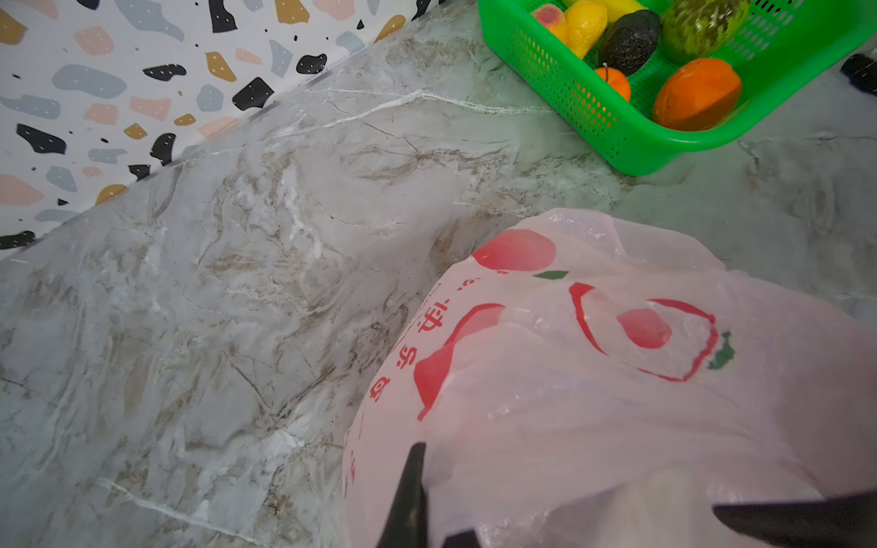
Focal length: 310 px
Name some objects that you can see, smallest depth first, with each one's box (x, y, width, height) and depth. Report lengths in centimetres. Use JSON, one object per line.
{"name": "small orange fruit", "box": [653, 58, 89, 74], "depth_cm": 31.1}
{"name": "green round fruit", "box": [662, 0, 88, 64], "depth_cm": 33.2}
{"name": "small orange fruit", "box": [595, 67, 36, 35], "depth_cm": 33.5}
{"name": "green plastic basket", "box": [479, 0, 398, 176], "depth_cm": 33.6}
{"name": "dark avocado", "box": [598, 10, 63, 67], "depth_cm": 33.9}
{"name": "yellow lemon", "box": [565, 0, 43, 58], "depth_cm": 36.4}

